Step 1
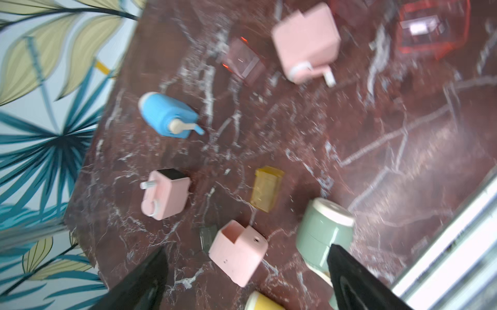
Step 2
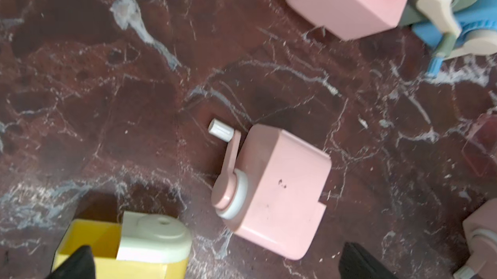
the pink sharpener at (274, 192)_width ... 8.2 cm
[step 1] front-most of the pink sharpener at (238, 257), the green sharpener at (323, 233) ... The green sharpener
